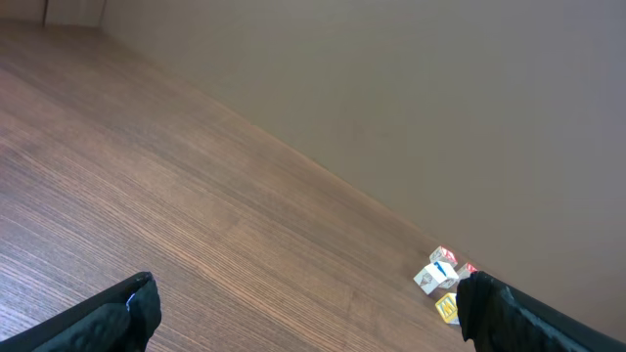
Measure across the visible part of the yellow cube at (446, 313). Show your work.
True size ≈ 3.7 cm
Endpoints: (445, 295), (448, 323)
Apparent size = √((448 - 445)² + (323 - 295)²) = 28 px
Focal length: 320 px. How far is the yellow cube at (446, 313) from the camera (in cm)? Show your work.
Distance from the camera = focal length · true size / apparent size = 320 · 3.7 / 28 = 42.3 cm
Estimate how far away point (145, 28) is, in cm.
62.1
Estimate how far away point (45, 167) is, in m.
0.301
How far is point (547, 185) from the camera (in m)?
0.569
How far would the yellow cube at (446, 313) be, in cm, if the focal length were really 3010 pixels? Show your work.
Distance from the camera = focal length · true size / apparent size = 3010 · 3.7 / 28 = 397.8 cm
